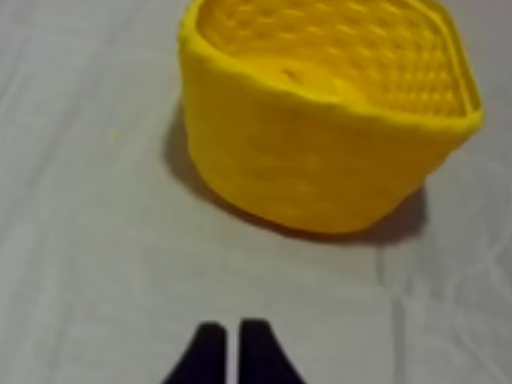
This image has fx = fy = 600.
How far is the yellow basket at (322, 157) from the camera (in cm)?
32.1
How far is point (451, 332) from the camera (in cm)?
34.1
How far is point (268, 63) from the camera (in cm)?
47.6
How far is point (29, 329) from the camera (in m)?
0.275
